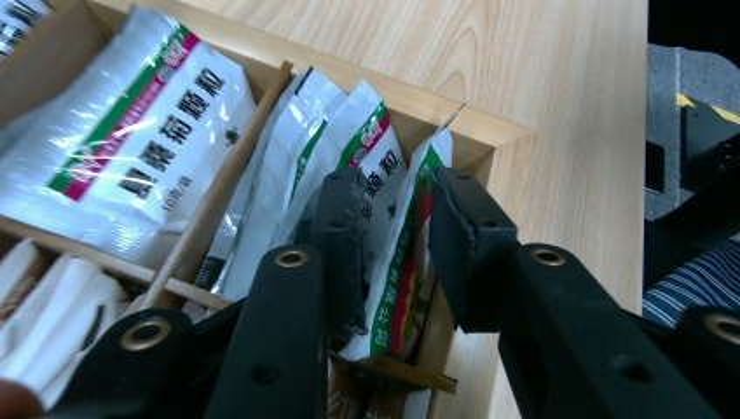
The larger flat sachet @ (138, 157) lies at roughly 101 millimeters from the camera.
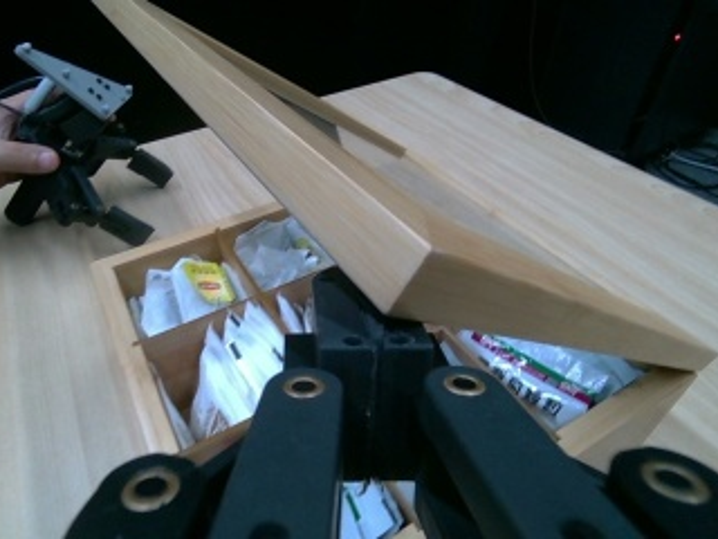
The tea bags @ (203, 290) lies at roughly 280 millimeters from the camera.
